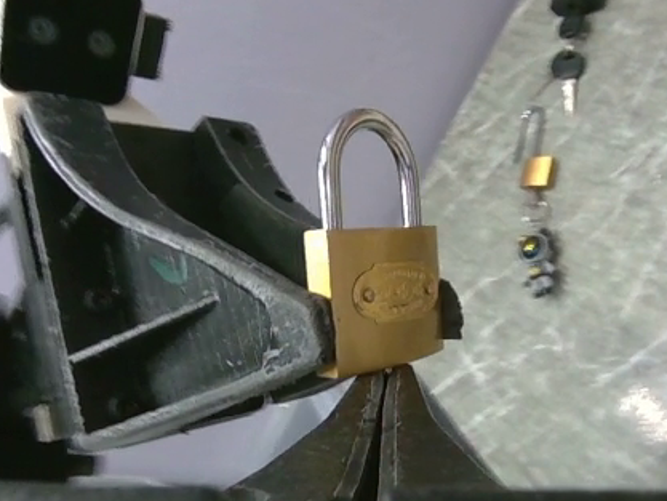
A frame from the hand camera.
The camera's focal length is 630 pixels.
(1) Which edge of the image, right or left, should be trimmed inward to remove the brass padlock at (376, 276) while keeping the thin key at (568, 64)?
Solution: Left
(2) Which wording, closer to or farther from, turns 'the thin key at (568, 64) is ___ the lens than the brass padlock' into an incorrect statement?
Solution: Closer to
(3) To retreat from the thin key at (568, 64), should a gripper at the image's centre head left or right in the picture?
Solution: Left
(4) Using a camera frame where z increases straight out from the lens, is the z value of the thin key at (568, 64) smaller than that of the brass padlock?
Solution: No
